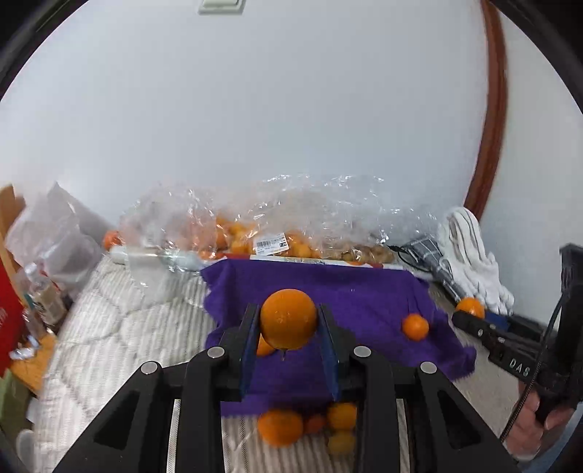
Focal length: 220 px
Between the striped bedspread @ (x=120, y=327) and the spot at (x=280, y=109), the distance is 0.44 metres.
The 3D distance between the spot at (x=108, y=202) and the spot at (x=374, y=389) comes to 0.57 metres.
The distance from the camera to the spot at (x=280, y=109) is 0.36 metres.
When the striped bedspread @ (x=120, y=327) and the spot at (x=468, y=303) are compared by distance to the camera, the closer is the spot at (x=468, y=303).
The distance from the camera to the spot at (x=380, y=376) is 0.06 metres.
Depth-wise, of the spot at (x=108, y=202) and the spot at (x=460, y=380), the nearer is the spot at (x=460, y=380).
